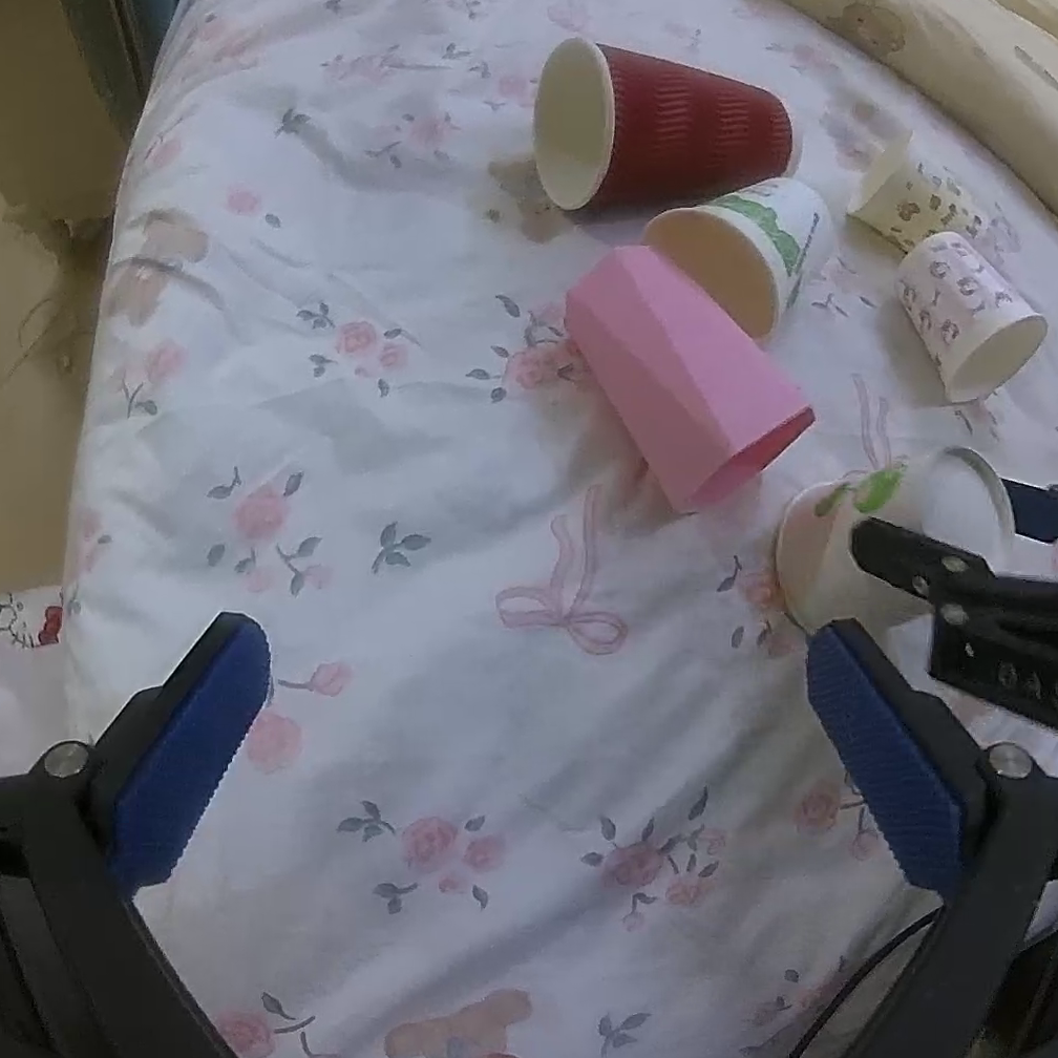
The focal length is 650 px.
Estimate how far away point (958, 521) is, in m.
0.179
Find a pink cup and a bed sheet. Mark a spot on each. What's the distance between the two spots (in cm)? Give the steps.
Pink cup: pixel (703, 402), depth: about 21.2 cm
Bed sheet: pixel (541, 804), depth: about 19.5 cm
Gap across the image: about 14.7 cm
Depth gap = 21.2 - 19.5 = 1.7 cm
Total distance = sqrt(gap across the image^2 + depth gap^2) = sqrt(14.7^2 + 1.7^2) = 14.8 cm
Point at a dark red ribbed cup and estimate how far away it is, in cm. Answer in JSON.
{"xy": [628, 127], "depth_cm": 25.4}
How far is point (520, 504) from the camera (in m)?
0.245
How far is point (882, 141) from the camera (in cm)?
37.9
